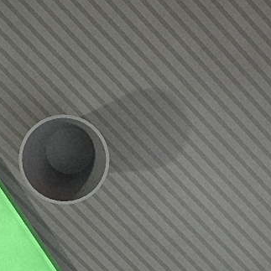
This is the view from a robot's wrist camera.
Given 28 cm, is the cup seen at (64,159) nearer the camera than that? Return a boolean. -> false
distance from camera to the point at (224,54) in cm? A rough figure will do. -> 44 cm
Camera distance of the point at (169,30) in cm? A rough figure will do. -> 43 cm
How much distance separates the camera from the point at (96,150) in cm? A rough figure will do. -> 40 cm
